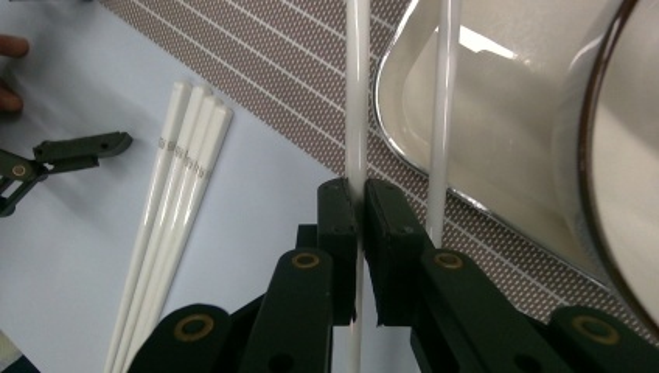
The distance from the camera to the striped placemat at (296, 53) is 15.0 cm.
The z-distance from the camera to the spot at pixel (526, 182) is 12.4 cm.
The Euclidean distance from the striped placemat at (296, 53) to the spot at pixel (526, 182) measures 10.8 cm.
